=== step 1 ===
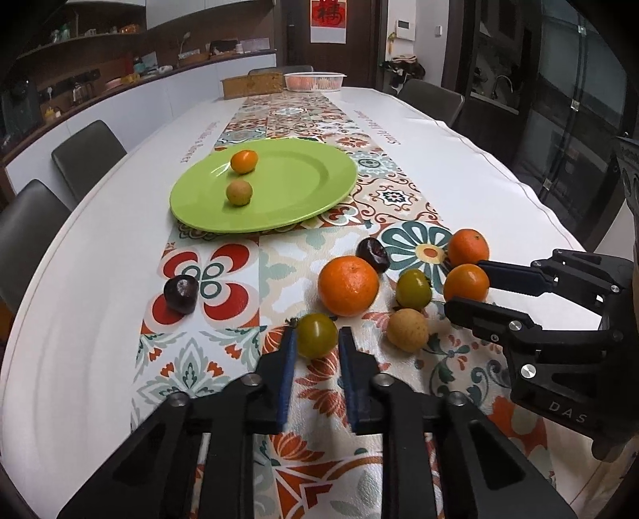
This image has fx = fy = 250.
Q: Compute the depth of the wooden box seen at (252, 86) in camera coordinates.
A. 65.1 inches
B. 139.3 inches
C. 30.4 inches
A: C. 30.4 inches
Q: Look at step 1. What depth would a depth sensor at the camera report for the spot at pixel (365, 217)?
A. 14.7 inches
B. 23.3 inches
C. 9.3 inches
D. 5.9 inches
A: C. 9.3 inches
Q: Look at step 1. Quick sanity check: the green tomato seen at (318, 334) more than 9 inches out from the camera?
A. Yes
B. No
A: B. No
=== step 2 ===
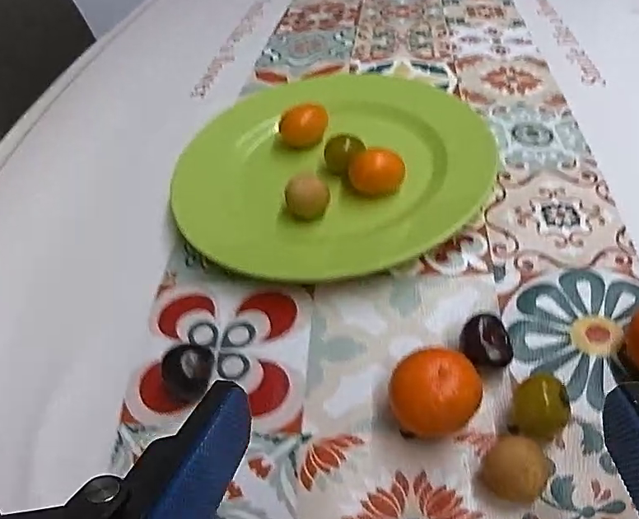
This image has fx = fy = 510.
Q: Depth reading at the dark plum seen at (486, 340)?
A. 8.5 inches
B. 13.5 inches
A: A. 8.5 inches
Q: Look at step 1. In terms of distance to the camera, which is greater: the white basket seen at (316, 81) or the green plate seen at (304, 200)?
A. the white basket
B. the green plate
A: A. the white basket
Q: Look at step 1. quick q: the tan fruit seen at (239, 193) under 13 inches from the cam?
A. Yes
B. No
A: A. Yes
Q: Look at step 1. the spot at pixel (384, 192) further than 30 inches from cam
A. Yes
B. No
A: B. No
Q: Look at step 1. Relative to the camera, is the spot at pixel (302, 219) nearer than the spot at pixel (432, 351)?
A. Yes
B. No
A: B. No
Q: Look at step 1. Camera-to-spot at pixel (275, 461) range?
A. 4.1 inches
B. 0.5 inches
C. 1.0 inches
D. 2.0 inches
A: A. 4.1 inches
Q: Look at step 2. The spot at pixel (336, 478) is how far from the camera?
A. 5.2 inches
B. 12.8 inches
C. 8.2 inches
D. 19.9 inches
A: C. 8.2 inches
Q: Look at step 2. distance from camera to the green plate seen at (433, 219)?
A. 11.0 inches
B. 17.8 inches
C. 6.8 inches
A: A. 11.0 inches
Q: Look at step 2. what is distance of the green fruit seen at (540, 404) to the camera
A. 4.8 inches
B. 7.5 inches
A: B. 7.5 inches
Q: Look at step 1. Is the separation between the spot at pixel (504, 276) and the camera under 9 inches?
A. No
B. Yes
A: B. Yes
